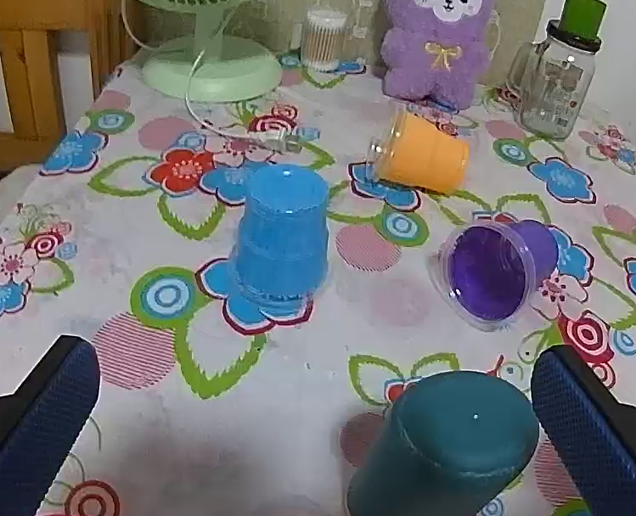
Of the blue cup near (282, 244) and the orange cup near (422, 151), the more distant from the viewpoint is the orange cup.
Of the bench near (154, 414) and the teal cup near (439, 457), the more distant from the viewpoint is the bench.
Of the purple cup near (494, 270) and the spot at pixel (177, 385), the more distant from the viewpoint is the purple cup near (494, 270).
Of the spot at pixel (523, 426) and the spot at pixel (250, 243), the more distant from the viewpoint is the spot at pixel (250, 243).
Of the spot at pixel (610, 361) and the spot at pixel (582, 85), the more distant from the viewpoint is the spot at pixel (582, 85).
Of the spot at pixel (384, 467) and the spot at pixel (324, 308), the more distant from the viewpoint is the spot at pixel (324, 308).
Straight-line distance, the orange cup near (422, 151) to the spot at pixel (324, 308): 17.2 centimetres.
